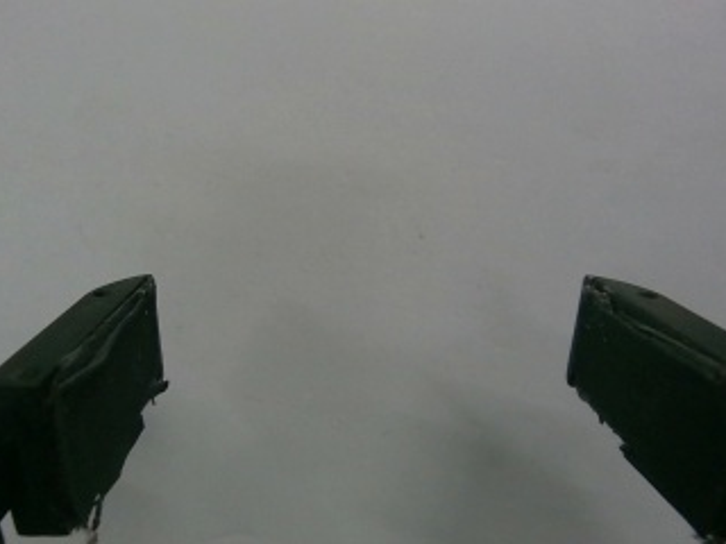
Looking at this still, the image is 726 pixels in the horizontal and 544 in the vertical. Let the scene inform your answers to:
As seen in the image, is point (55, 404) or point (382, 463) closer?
point (55, 404)

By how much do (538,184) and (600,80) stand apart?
0.062 metres

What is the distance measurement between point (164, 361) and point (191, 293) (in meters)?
0.021

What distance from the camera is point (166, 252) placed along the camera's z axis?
14.1 centimetres

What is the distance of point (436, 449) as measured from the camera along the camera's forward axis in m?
0.124

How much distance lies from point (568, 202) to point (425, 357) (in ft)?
0.239

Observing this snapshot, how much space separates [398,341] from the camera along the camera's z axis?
0.136 m

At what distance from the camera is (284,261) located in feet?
0.471

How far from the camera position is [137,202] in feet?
0.486

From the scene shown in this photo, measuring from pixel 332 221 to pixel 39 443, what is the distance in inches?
4.15

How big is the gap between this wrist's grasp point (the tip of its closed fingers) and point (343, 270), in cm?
3.3

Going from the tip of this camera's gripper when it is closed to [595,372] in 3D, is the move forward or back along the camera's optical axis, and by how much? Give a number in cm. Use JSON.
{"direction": "back", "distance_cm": 2.3}

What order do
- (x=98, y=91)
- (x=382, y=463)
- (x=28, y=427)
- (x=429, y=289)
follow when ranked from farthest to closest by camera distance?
1. (x=98, y=91)
2. (x=429, y=289)
3. (x=382, y=463)
4. (x=28, y=427)

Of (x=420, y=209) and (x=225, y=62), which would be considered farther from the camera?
(x=225, y=62)

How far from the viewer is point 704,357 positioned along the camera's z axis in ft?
0.231

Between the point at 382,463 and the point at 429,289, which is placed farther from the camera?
the point at 429,289

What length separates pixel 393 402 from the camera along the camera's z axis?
128mm

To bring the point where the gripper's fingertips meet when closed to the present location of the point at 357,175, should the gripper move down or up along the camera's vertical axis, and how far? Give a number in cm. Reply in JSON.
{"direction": "up", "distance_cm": 3.8}

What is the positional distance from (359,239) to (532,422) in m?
0.069

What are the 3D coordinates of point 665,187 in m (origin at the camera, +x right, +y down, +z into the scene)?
(0.100, -0.028, 0.171)

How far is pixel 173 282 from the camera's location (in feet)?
0.449

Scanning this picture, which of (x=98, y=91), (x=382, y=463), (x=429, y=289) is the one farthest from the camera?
(x=98, y=91)

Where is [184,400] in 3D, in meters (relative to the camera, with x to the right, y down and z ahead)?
(-0.045, 0.033, 0.122)

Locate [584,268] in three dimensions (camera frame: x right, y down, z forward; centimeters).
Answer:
(6.6, -0.1, 15.3)

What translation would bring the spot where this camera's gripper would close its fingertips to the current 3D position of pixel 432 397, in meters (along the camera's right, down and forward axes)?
(0.018, 0.026, 0.017)

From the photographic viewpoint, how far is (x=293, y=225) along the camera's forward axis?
15.0 cm

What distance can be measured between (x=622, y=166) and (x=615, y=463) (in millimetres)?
99
